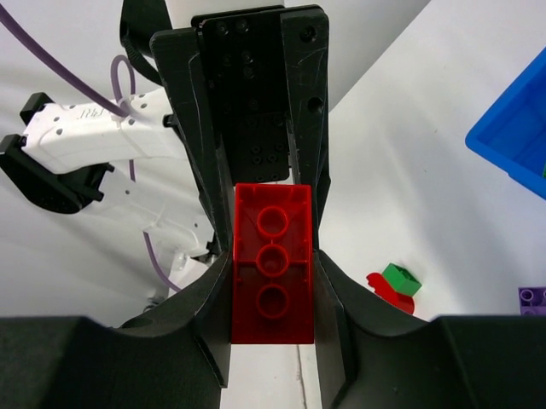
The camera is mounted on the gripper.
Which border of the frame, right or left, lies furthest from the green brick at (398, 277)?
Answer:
left
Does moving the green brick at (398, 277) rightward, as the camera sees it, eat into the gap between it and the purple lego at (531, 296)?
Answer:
yes
